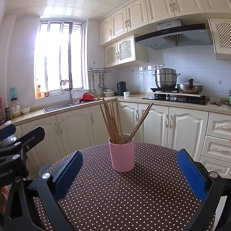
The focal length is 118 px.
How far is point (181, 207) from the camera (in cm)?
18.7
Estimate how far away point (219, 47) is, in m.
0.712
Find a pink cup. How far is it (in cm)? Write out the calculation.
Pixel: (122, 156)
Edges: (110, 155), (134, 155)
Span in the image = 134 - 110 = 24 px
Physical span ≈ 7.0 cm
Depth = focal length × physical span / span in the image = 118 × 7.0 / 24 = 34.4 cm
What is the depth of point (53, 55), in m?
1.293
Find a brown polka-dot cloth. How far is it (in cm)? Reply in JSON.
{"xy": [129, 200], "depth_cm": 23.3}
